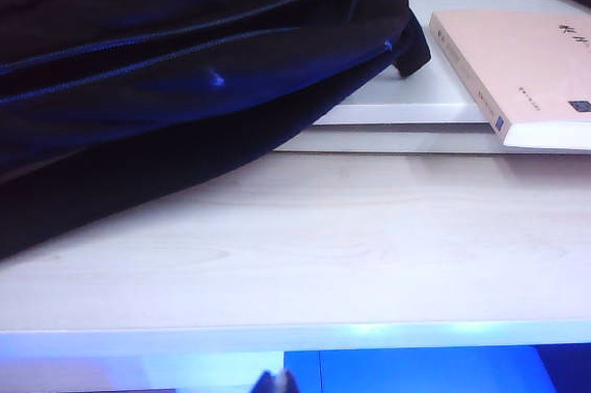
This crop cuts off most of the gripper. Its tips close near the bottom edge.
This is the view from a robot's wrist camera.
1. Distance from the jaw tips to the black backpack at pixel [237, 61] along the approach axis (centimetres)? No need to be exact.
approximately 17 cm
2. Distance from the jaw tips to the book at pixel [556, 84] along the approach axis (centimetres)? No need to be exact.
approximately 28 cm
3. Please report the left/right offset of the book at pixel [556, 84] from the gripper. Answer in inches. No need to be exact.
right by 7 in
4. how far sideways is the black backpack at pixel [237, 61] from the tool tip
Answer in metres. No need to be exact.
left by 0.04 m
